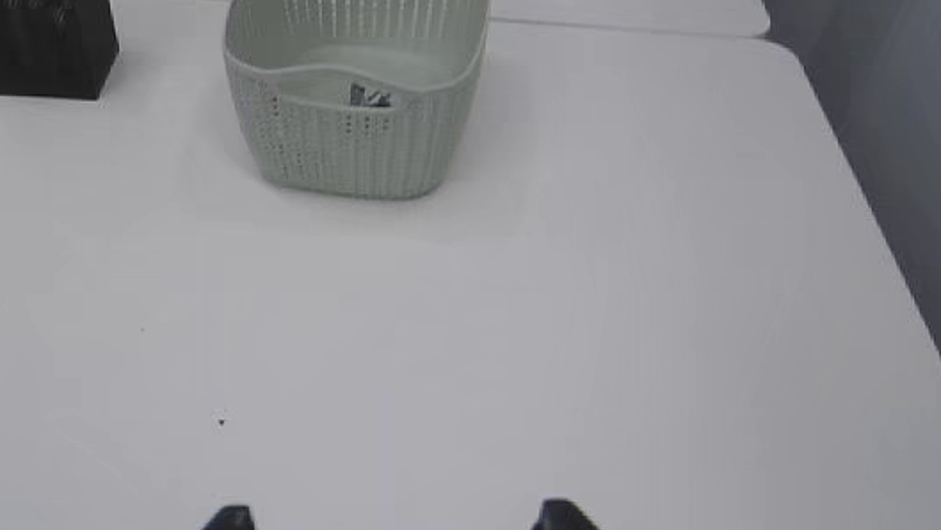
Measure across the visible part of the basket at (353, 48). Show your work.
True size ≈ 14.0 cm
Edges: (230, 75), (477, 75)
Size in the image = 477 - 230 = 247 px
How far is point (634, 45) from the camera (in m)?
0.694
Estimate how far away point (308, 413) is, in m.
0.447
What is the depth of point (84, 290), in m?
0.494
